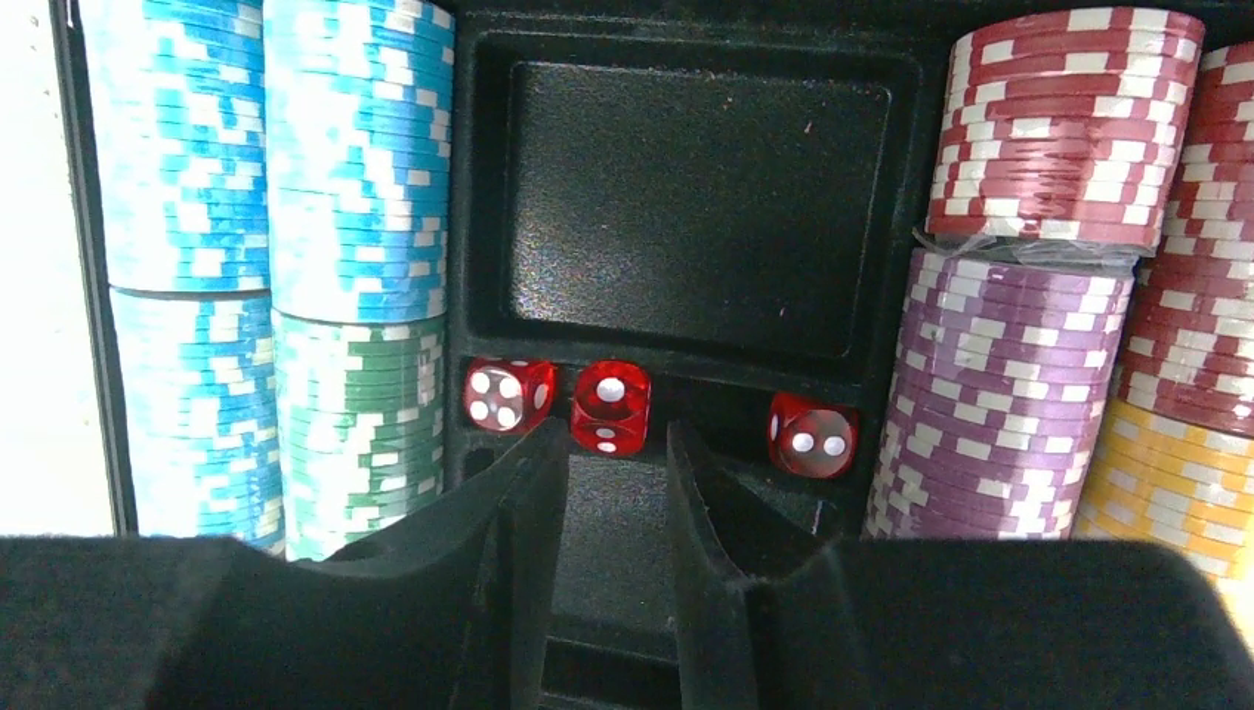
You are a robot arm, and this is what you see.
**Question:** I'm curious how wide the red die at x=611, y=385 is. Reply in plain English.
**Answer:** That'd be about 0.018 m.

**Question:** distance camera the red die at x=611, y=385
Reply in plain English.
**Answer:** Its depth is about 0.156 m.

